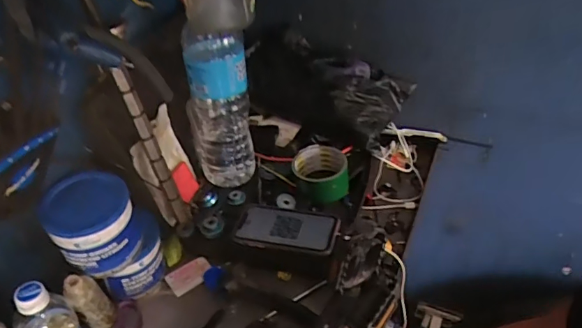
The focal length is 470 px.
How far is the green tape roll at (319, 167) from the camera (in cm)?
75.5
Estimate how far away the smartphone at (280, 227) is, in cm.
70.6
